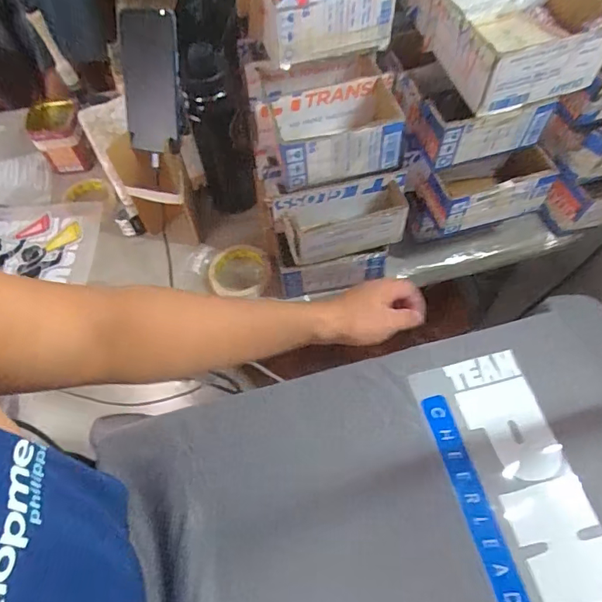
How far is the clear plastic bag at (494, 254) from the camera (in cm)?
72.9
